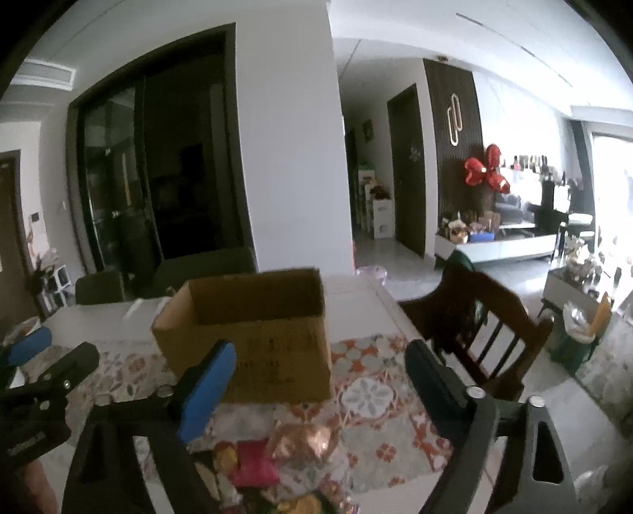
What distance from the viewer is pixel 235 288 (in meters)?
0.393

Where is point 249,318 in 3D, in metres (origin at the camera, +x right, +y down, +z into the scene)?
(-0.126, 0.083, 0.416)

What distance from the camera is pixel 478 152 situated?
201.8 centimetres

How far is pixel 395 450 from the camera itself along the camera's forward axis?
0.749ft

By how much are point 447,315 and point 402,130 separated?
9.803 ft

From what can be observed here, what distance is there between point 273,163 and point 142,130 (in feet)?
3.422

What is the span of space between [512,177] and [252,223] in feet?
9.561

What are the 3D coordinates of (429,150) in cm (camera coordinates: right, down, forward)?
(114.9, -128.1, 216.3)

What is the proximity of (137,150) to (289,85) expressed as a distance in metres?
1.111

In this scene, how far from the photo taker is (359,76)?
2.436 metres

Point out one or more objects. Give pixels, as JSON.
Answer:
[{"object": "wooden chair", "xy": [474, 316]}]

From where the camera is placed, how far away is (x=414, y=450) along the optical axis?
0.730ft

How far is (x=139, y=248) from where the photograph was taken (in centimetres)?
145.0

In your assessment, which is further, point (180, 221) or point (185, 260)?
point (180, 221)

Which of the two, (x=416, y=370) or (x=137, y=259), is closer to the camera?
(x=416, y=370)

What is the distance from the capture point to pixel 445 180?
84.59 inches

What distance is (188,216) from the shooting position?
147.7 centimetres

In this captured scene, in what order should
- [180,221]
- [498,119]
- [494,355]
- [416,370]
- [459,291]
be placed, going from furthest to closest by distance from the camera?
[498,119] → [180,221] → [494,355] → [459,291] → [416,370]
